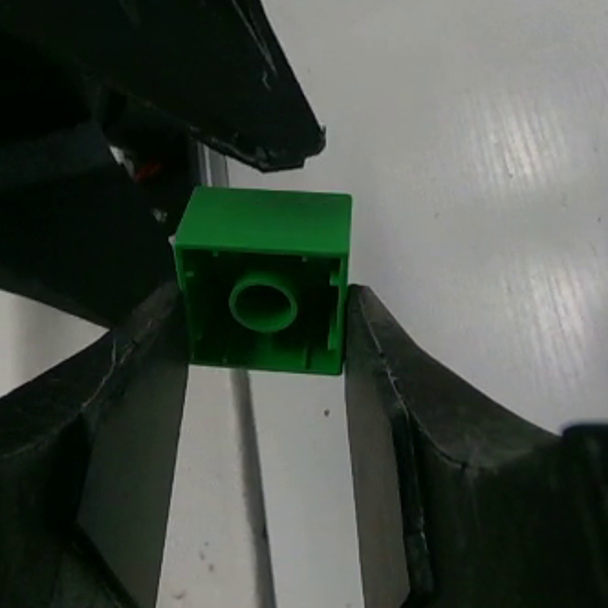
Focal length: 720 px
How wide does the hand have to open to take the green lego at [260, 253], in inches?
About 1.2 inches
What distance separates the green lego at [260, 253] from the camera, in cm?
About 12.8 centimetres
